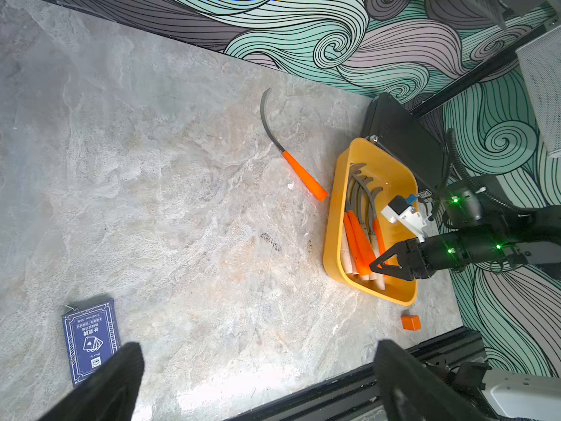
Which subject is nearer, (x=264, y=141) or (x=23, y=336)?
(x=23, y=336)

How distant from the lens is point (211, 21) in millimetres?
521

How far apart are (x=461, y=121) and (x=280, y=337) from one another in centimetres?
88.7

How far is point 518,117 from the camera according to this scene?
74.9 centimetres

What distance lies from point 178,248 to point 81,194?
0.569 ft

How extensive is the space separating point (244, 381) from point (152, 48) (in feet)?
2.103

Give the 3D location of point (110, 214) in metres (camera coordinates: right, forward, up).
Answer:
(-0.283, 0.366, -0.006)

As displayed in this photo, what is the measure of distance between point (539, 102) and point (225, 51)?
779mm

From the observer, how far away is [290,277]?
1.667 ft

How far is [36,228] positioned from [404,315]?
2.621 ft

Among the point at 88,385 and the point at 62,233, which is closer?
the point at 88,385

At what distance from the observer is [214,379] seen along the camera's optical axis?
38.9 cm

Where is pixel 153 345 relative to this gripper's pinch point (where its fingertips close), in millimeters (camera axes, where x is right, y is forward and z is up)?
(-194, 261, -149)

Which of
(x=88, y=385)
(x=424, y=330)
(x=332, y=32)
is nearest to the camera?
(x=88, y=385)

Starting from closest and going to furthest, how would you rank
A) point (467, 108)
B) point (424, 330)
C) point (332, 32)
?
1. point (332, 32)
2. point (424, 330)
3. point (467, 108)

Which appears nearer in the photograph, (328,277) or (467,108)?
(328,277)

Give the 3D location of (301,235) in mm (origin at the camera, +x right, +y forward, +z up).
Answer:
(45, 549, -55)

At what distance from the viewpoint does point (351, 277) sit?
0.574m

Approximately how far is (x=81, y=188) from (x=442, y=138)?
1.070 meters

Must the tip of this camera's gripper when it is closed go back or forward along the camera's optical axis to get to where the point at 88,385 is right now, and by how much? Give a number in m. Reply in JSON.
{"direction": "back", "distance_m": 0.031}

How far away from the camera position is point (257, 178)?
0.525m

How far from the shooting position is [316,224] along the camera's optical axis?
580 millimetres

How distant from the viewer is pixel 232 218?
0.474 metres

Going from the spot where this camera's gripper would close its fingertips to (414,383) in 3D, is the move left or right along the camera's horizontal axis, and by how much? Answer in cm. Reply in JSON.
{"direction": "right", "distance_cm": 5.0}

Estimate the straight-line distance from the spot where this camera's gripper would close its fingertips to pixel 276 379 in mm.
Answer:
428

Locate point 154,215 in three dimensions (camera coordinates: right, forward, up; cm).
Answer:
(-22.5, 40.1, -0.9)

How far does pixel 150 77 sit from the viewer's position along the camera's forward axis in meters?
0.458
